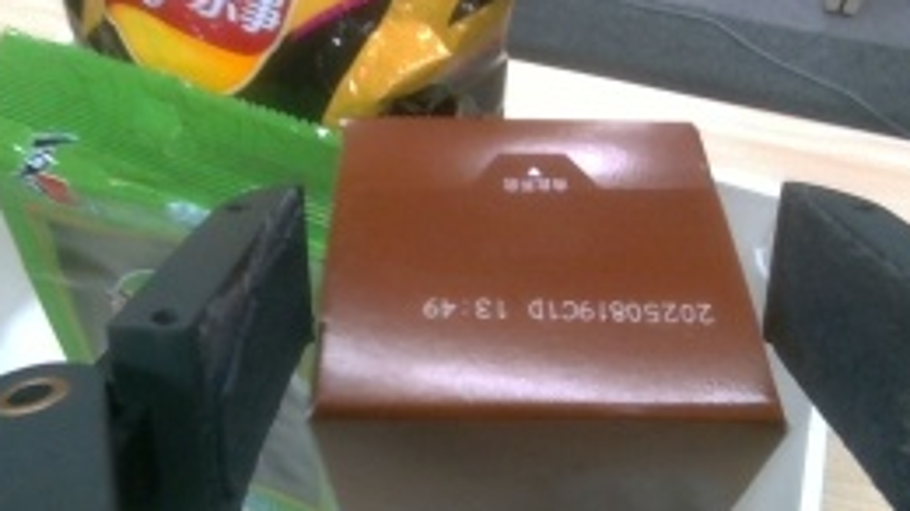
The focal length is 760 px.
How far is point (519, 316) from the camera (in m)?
0.073
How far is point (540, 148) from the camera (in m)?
0.089
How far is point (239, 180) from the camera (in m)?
0.166
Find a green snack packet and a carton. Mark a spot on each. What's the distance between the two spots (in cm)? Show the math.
Green snack packet: pixel (120, 152), depth ≈ 17.8 cm
Carton: pixel (547, 407), depth ≈ 7.2 cm
Gap across the image ≈ 9.4 cm
Depth gap = 17.8 − 7.2 = 10.6 cm
Total distance = √(gap across the image² + depth gap²) = √(9.4² + 10.6²) = 14.2 cm
